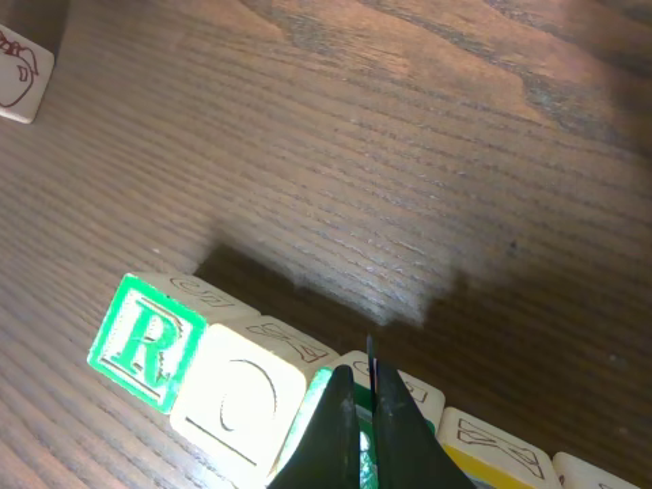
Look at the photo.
The real-world distance between the surface at column 281, row 419 and the surface at column 524, row 322 is approximately 6.9 cm.
Straight-line distance, the surface at column 651, row 74 to the surface at column 313, row 323: 11.9 cm.
The distance from the surface at column 512, row 113 to the surface at column 118, row 31 is 15.0 cm.
The photo places the surface at column 118, row 31 at a depth of 17.4 cm.
The range from the camera to the surface at column 55, row 169 is 17.7 cm.
In camera coordinates, the surface at column 651, row 74 has a depth of 11.3 cm.
